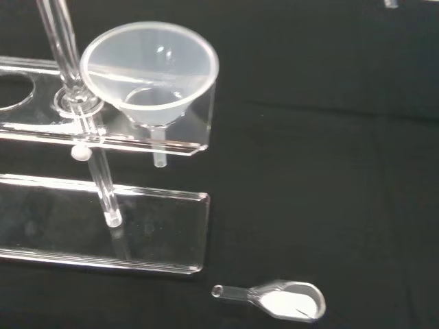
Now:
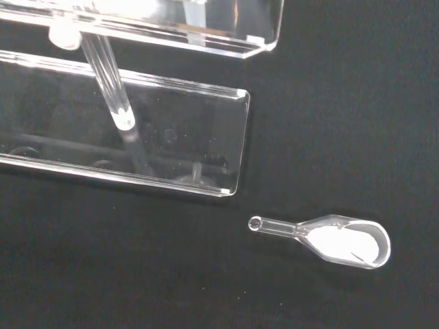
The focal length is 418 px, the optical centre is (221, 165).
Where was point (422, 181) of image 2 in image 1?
[346, 252]
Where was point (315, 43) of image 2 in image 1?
[256, 158]
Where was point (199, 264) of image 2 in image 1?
out of view
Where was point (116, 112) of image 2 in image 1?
[108, 211]
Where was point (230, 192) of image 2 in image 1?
[197, 269]
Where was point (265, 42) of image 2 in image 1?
[201, 145]
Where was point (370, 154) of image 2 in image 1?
[303, 234]
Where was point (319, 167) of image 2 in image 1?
[266, 246]
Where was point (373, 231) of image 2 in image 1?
[309, 291]
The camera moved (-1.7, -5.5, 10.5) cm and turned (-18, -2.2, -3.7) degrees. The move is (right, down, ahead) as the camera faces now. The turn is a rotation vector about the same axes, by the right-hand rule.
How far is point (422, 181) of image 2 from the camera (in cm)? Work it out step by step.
Match in image 1: (346, 252)
Lens distortion: small
Corrected for the turn = (346, 252) rotated by (18, 2.2, 3.7) degrees = (360, 128)
Disparity in x = 360 − 422 = -62 px
Pixels from centre = 360 − 221 = 139 px
Depth = (focal length × move right − pixels from centre × move ahead) ÷ disparity = (418 × (-1.7) − 139 × 10.5) ÷ (-62) = (-710.6 − 1459.5) ÷ (-62) = -2170.1 ÷ (-62) = 35.0 cm
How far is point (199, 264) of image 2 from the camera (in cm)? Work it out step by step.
Match in image 1: out of view, so can't triangulate
Depth ≈ 31.8 cm
